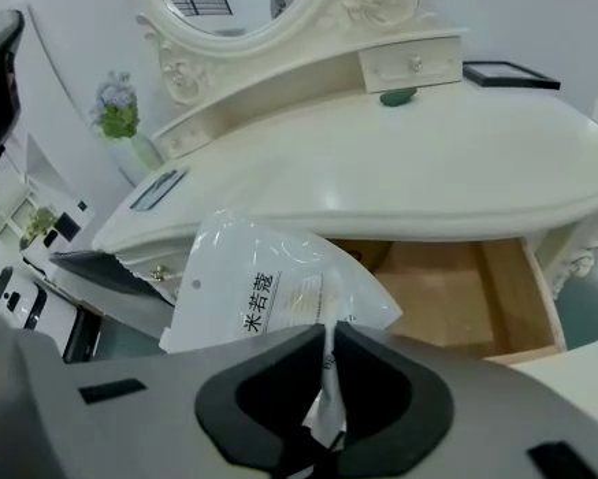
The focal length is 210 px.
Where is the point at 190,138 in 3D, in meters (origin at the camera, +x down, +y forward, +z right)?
(-0.245, 0.470, -0.280)

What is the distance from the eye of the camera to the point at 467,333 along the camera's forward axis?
0.15 m

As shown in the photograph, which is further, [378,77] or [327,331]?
[378,77]

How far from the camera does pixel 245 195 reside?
214 millimetres

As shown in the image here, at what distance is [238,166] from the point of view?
281 mm

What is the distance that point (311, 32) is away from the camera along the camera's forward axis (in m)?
0.31

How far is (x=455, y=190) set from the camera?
4.27 inches

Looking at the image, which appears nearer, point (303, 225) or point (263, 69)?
point (303, 225)

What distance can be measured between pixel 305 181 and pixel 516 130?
212 mm

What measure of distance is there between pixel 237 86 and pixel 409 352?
480 mm

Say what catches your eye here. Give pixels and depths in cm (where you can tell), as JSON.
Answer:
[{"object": "white makeup packet", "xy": [263, 282]}, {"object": "open wooden drawer", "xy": [463, 296], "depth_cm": 17.6}]

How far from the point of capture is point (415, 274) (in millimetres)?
217

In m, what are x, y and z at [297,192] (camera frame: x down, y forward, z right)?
(-0.041, 0.178, -0.002)

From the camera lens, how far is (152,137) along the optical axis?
0.48 meters

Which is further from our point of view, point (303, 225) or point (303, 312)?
point (303, 225)

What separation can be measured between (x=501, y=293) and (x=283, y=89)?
1.821 feet

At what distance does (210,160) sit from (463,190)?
0.39 meters

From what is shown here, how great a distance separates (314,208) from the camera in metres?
0.15
